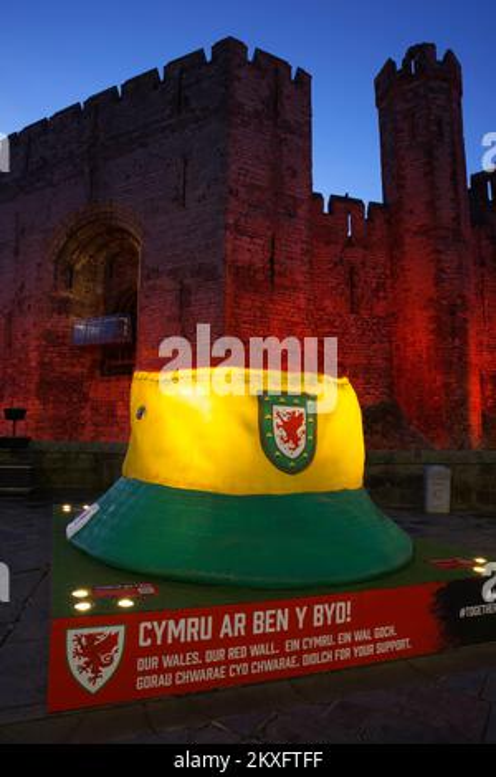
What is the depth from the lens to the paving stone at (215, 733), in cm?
151.3
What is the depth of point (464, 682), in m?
1.887
